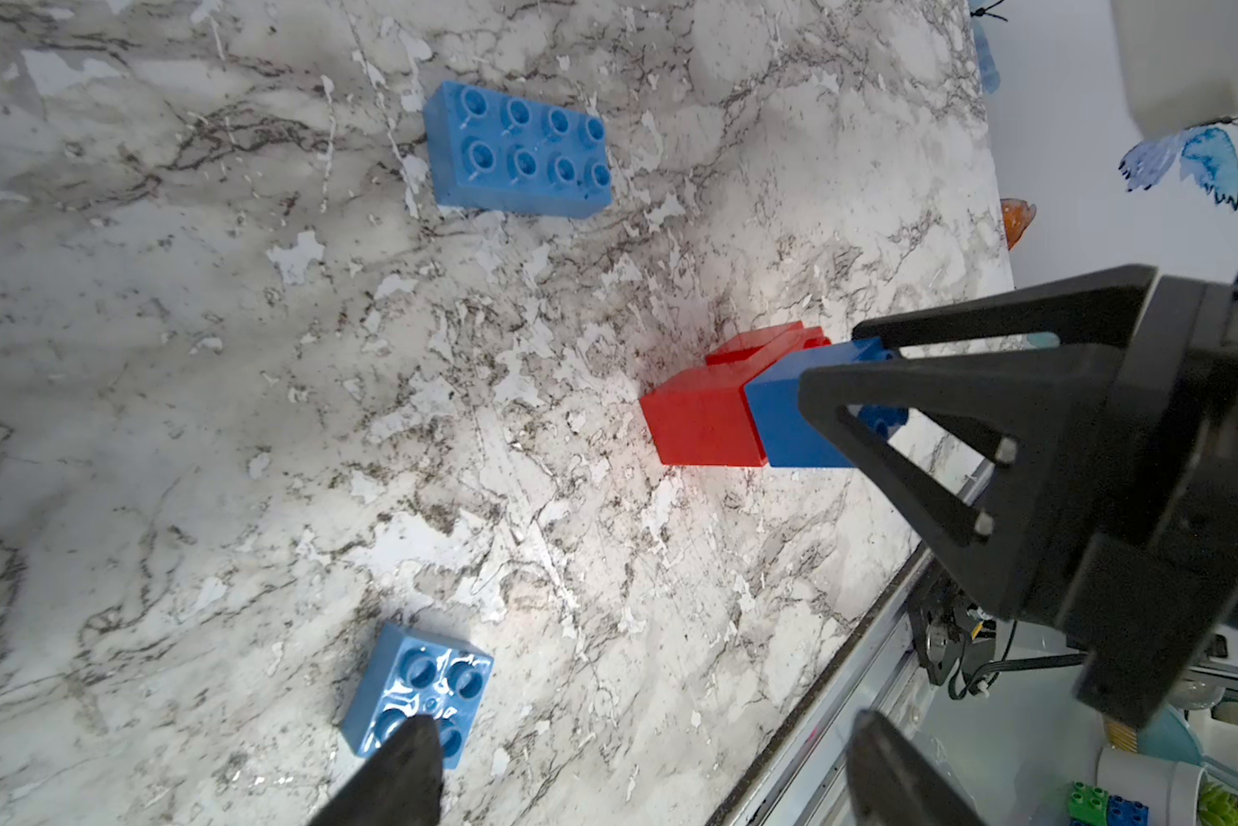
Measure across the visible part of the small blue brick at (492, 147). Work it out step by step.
Actual size: about 6.3 cm
Opposite edges: (428, 141), (607, 159)
Apparent size = sqrt((607 - 428)^2 + (159 - 141)^2) = 180 px
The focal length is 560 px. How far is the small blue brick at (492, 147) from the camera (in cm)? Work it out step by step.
Distance from the camera = focal length * actual size / apparent size = 560 * 6.3 / 180 = 19.6 cm
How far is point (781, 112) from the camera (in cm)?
33.0
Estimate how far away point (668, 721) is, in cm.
25.9
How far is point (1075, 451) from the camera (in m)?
0.112
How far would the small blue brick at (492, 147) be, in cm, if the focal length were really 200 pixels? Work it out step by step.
Distance from the camera = focal length * actual size / apparent size = 200 * 6.3 / 180 = 7.0 cm
